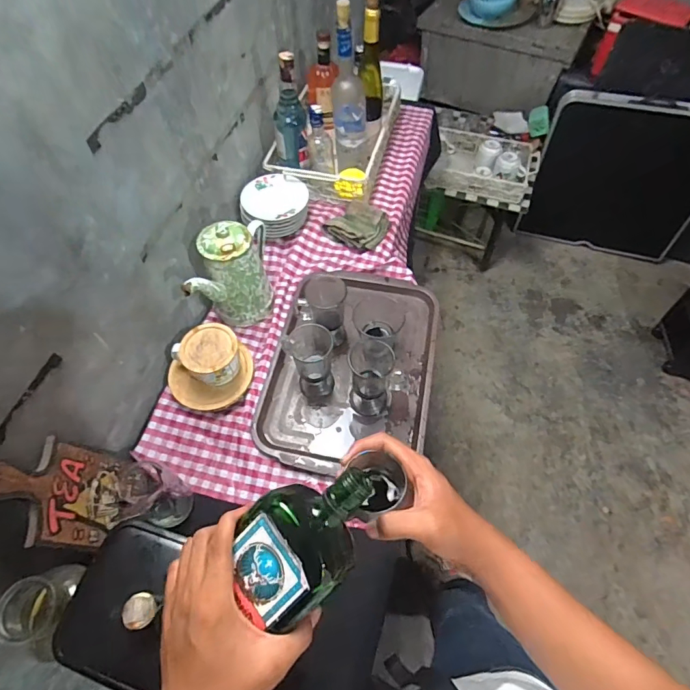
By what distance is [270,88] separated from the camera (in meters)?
1.055

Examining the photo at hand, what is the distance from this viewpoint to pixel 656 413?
5.372 feet

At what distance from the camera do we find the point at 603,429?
158.2 cm

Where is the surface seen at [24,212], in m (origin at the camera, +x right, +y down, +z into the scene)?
(-0.370, -0.153, 0.493)

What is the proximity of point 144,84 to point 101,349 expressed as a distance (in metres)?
0.407

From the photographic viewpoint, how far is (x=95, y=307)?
643mm

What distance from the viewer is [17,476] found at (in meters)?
0.532

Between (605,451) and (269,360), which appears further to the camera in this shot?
(605,451)

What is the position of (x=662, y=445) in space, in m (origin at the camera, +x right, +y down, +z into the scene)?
(1.093, 0.346, 1.547)

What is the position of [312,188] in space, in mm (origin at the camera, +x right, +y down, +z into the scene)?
(-82, -386, 1069)

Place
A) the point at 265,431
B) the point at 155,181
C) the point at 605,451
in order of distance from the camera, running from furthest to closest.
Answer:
the point at 605,451, the point at 265,431, the point at 155,181

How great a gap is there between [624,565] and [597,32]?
187.3 centimetres

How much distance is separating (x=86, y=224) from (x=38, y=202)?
0.267 feet

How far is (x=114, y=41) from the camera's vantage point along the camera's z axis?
0.564 meters

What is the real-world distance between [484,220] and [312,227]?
133.7 cm

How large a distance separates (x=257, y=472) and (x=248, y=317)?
33.1 cm

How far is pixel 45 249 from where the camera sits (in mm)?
532

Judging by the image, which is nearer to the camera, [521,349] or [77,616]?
[77,616]

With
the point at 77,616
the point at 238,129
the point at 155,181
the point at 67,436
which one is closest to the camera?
the point at 77,616

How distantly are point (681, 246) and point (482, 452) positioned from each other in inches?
49.55

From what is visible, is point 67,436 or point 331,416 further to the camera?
point 331,416

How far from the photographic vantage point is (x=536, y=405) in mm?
1641

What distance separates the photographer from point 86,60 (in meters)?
0.525
